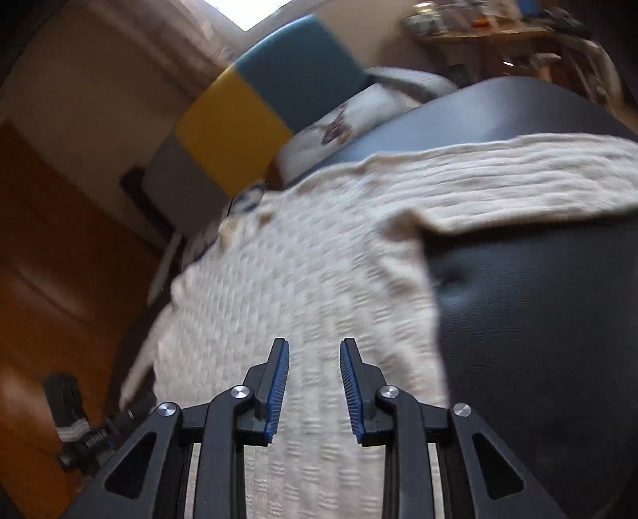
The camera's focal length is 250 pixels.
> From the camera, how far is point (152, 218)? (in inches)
Roughly 44.0 inches.
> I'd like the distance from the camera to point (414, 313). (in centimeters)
It's 15.5 centimeters away.
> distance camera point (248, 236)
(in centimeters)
38.4 centimeters.
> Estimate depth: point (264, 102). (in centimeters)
Depth: 72.4 centimeters.
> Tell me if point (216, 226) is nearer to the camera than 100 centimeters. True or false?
True
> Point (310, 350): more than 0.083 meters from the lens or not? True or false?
True
